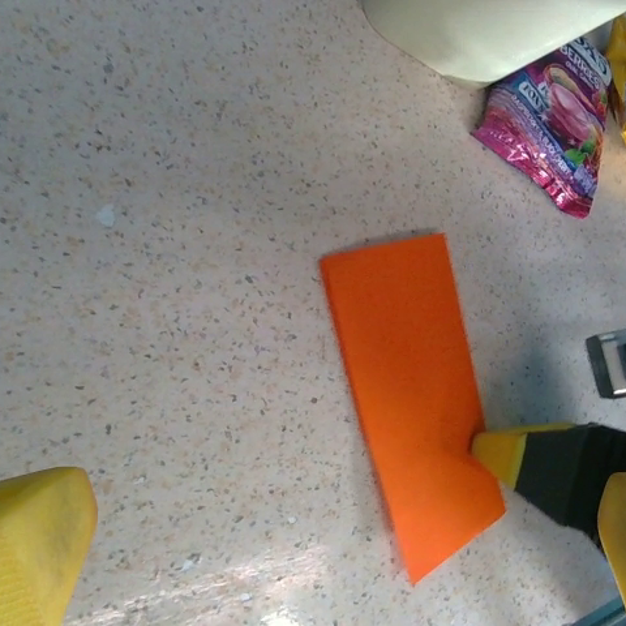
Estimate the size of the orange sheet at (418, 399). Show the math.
Physical size ≈ 19.8 cm
Endpoints: (380, 245), (456, 549)
Apparent size = √((456 - 380)² + (549 - 245)²) = 313 px
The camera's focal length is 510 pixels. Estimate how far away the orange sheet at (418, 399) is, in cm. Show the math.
Depth = focal length × physical size / apparent size = 510 × 19.8 / 313 = 32.3 cm
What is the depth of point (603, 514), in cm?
9.3
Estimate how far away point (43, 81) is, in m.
0.22
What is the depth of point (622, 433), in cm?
29.5
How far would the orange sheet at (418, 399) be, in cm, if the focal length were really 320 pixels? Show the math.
Depth = focal length × physical size / apparent size = 320 × 19.8 / 313 = 20.2 cm
